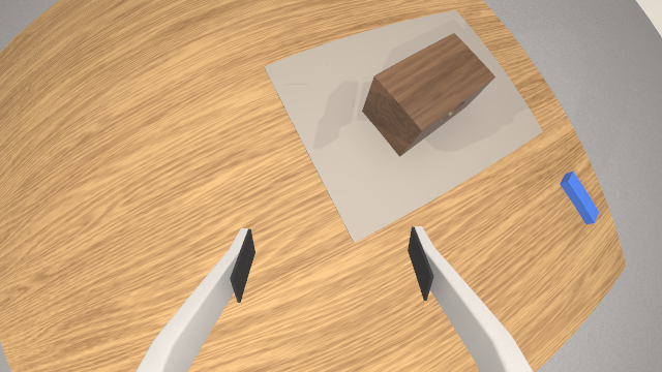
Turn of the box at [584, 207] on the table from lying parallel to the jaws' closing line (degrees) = 49
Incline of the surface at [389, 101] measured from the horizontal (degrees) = 89
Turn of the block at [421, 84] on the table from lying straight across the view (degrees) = 37
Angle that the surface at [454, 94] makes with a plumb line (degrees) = 90
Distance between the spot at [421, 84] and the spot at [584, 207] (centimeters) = 27.3
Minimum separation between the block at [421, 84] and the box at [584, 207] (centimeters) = 16.1
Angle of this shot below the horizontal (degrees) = 76
